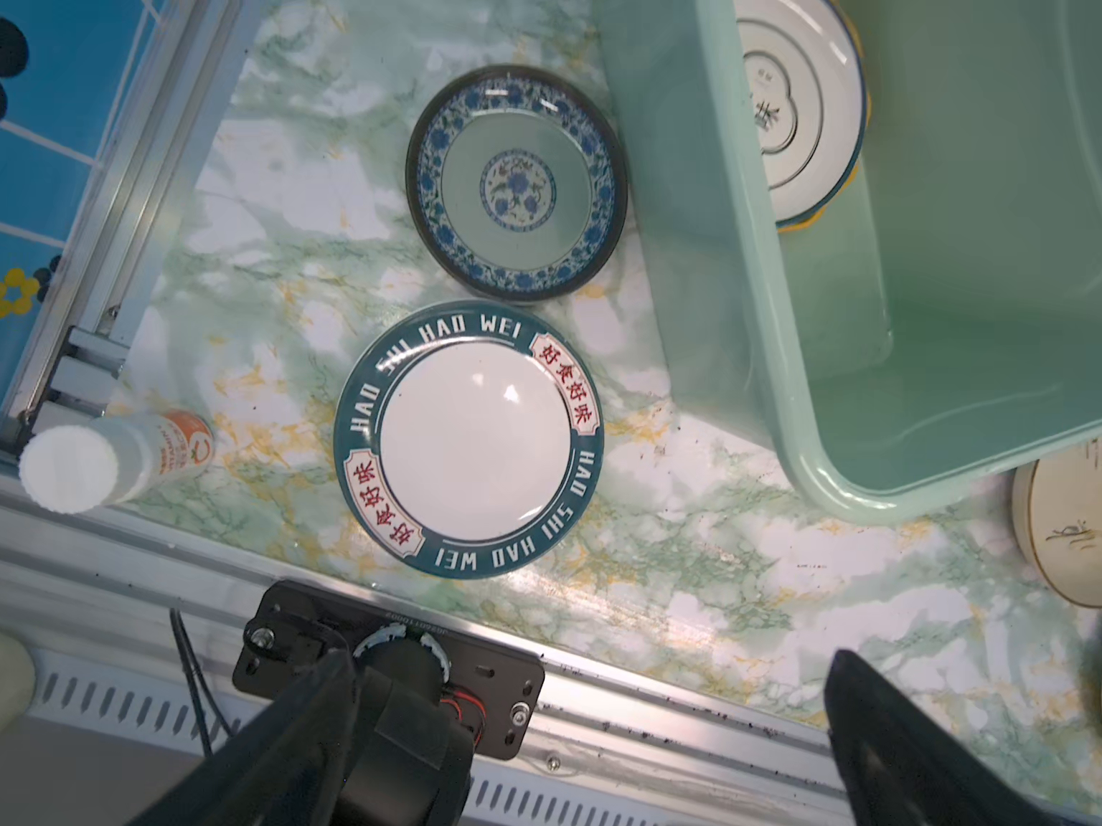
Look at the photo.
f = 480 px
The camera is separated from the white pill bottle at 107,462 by 239 mm.
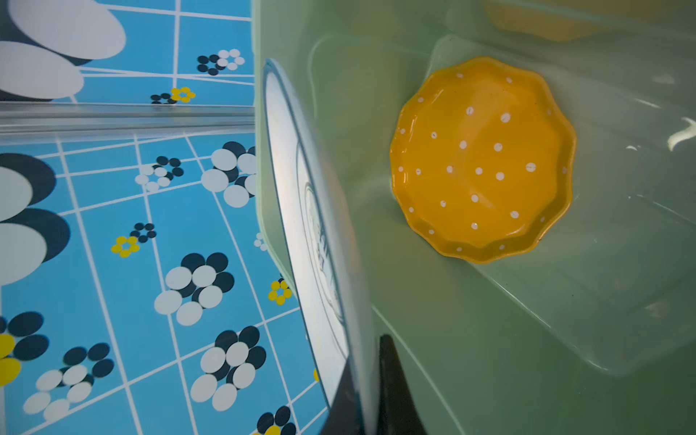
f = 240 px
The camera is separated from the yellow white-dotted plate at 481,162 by 248 mm.
